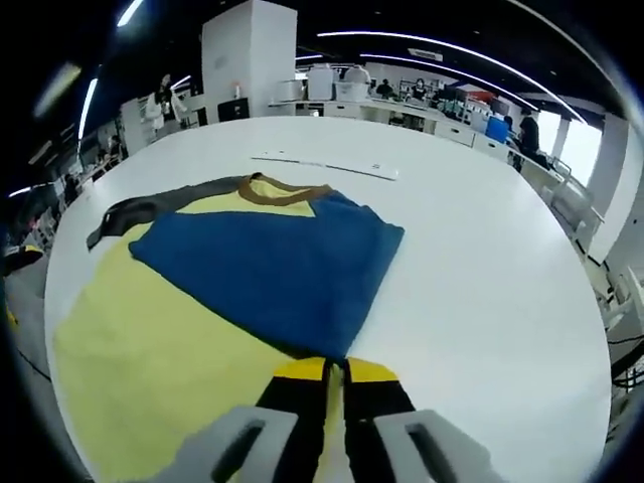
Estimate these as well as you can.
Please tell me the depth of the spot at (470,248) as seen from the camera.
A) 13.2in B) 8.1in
B

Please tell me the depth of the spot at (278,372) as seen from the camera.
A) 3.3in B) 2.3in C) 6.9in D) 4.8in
A

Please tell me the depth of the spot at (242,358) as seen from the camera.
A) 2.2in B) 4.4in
B

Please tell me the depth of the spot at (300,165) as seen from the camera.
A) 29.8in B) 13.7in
B

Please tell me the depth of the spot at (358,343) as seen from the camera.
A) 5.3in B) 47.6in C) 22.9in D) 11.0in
A

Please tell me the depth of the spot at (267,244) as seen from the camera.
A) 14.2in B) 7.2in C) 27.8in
B

